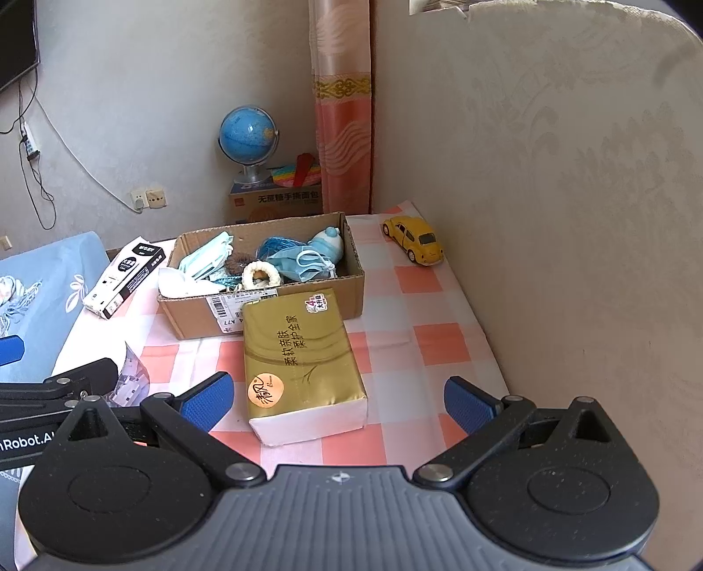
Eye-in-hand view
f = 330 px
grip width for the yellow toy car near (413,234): 5.2 cm.
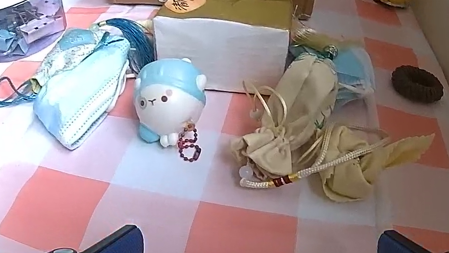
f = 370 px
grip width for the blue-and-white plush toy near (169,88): 4.4 cm.
